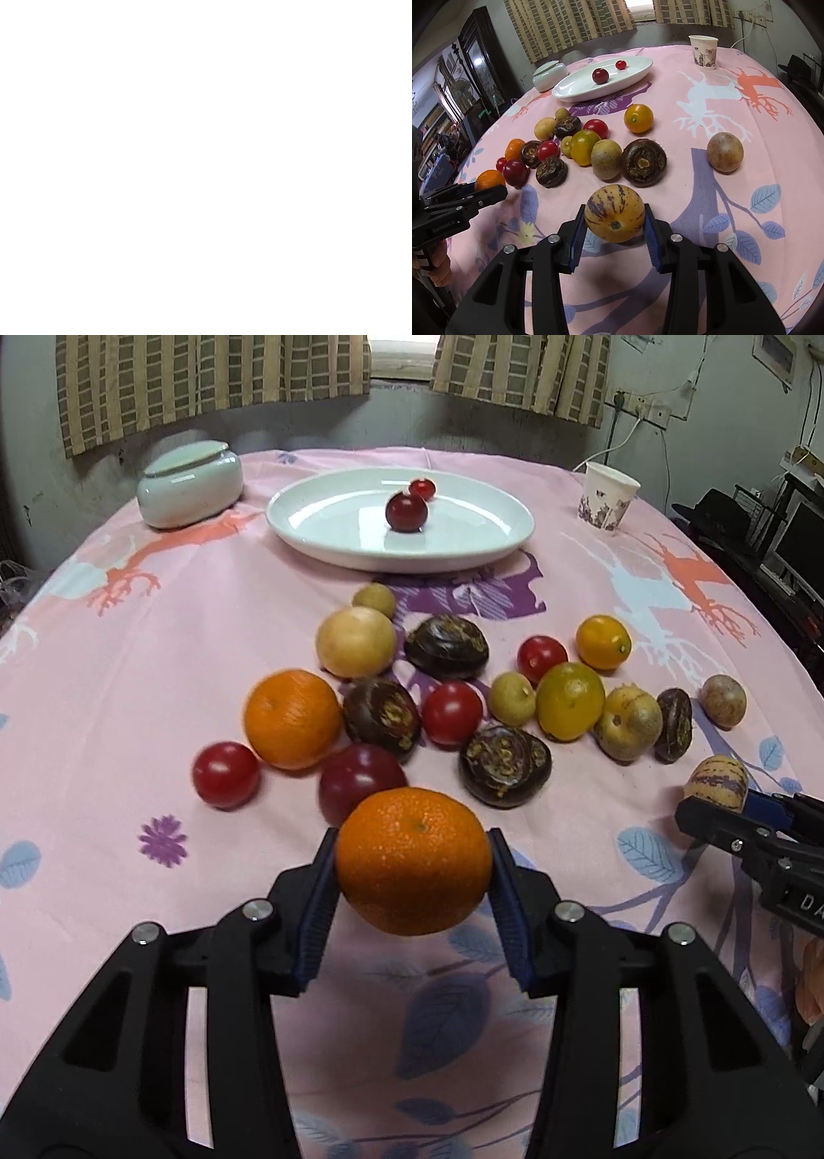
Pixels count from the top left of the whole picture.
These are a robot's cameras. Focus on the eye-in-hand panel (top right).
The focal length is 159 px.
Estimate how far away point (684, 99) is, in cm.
22.1
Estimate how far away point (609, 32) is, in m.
0.723
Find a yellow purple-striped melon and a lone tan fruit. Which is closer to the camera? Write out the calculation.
Yellow purple-striped melon: at (614, 213), depth ≈ 9.4 cm
Lone tan fruit: at (724, 151), depth ≈ 11.9 cm
Comparison: 9.4 < 11.9
Answer: yellow purple-striped melon
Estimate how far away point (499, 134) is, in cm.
36.6
